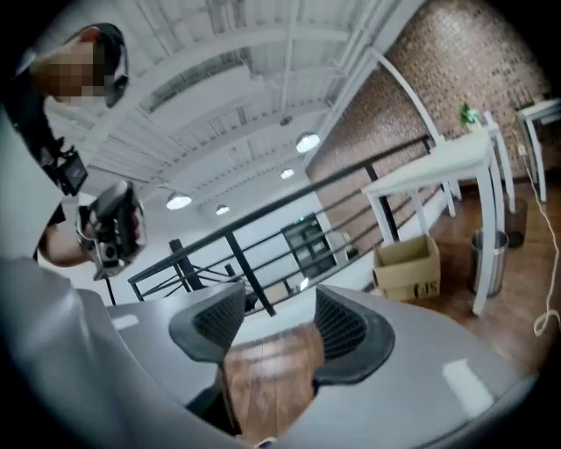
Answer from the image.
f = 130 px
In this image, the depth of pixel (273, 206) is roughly 1.002m.
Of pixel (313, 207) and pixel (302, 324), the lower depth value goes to pixel (302, 324).
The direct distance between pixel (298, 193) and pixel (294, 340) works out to 1.113m.
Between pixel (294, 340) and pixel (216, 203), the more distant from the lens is pixel (216, 203).
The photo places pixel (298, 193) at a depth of 1.019m.
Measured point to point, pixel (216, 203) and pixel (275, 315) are 4.267m apart.
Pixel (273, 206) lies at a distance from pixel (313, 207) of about 3.729m.
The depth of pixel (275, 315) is 1.002m.
